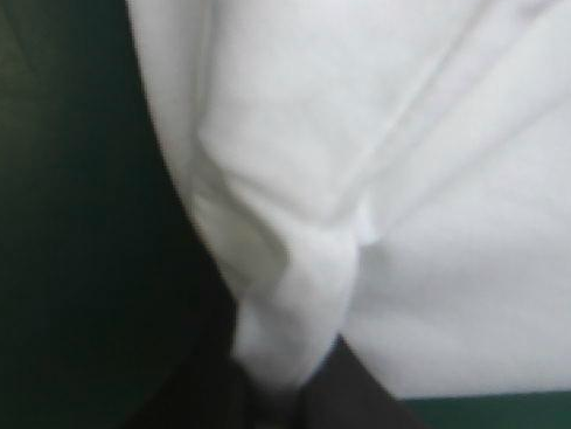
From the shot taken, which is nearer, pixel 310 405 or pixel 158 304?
pixel 310 405

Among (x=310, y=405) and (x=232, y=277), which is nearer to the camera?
(x=310, y=405)

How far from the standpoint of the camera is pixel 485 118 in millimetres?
110

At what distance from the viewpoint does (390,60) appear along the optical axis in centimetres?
10.3

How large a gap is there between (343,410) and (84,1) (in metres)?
0.08

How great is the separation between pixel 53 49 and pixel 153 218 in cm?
3.7

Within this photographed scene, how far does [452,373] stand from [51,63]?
0.10 m

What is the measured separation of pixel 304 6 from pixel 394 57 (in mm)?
19

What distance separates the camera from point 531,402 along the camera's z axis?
0.14 metres

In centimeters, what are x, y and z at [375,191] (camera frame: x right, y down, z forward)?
(1.7, -0.5, 11.2)

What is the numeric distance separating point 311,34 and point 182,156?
32 mm

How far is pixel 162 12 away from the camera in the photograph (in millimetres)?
100

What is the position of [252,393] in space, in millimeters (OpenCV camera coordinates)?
(-5, 28, 93)

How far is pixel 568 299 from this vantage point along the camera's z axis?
0.12 meters

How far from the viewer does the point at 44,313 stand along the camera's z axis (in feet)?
0.40

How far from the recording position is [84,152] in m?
0.11

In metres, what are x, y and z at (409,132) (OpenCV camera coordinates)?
(0.023, -0.015, 0.107)

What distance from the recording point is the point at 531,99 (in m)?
0.11

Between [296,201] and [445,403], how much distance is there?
6.3 cm

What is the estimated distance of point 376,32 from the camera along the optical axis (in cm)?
10.1
